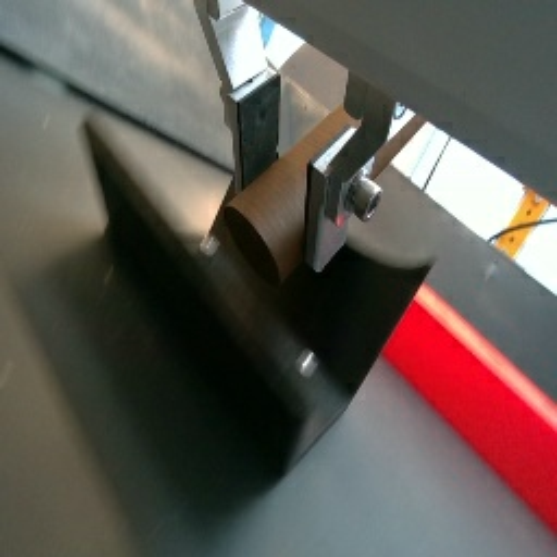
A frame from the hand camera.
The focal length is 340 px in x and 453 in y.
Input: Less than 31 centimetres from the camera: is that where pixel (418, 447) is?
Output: yes
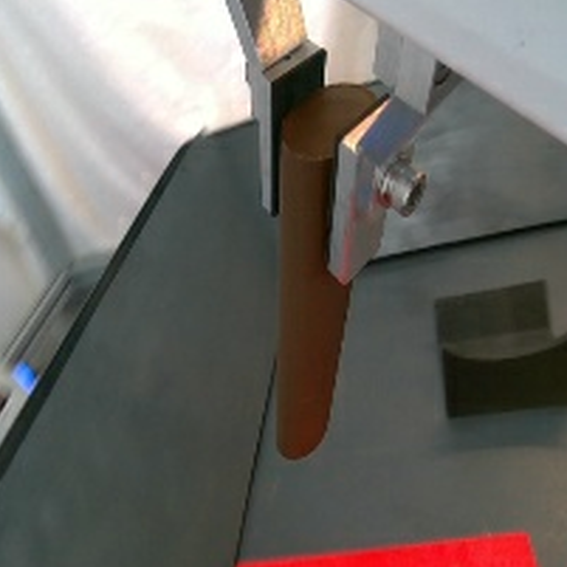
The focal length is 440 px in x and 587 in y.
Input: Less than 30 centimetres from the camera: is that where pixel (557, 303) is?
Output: no
